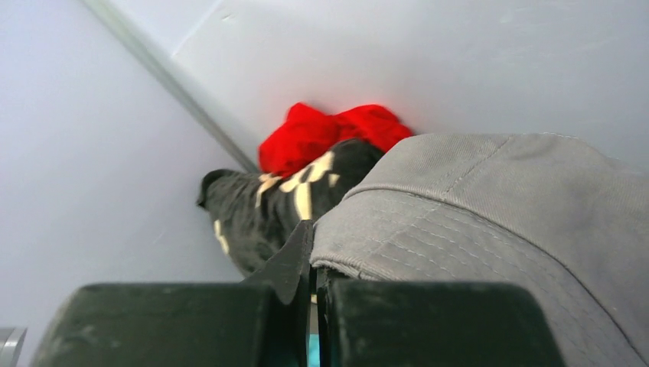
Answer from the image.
Which is the far one, the spot at pixel (151, 203) or the spot at pixel (372, 78)?
(A) the spot at pixel (372, 78)
(B) the spot at pixel (151, 203)
B

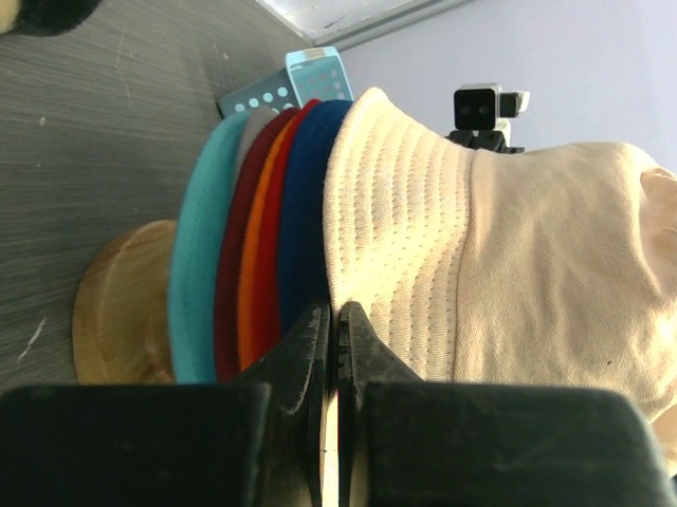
Which is the far one, the spot at pixel (229, 155) or the spot at pixel (71, 156)?
(A) the spot at pixel (229, 155)
(B) the spot at pixel (71, 156)
B

